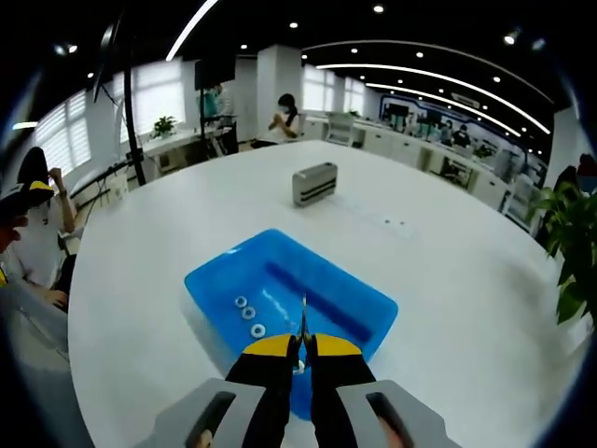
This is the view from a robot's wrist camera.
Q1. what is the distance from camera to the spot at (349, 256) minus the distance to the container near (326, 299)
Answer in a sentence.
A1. The depth offset of the spot at (349, 256) relative to the container near (326, 299) is 74 mm.

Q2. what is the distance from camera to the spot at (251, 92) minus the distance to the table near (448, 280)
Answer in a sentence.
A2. The depth offset of the spot at (251, 92) relative to the table near (448, 280) is 3452 mm.

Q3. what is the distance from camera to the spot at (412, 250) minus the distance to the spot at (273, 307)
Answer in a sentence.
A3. The depth offset of the spot at (412, 250) relative to the spot at (273, 307) is 87 mm.

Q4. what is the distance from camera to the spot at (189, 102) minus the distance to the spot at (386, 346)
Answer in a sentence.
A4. The depth offset of the spot at (189, 102) relative to the spot at (386, 346) is 2785 mm.

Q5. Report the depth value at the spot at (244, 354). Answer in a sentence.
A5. The spot at (244, 354) is at a depth of 75 mm.

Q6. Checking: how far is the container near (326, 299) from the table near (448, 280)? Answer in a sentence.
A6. The actual distance between the container near (326, 299) and the table near (448, 280) is close to 202 mm.

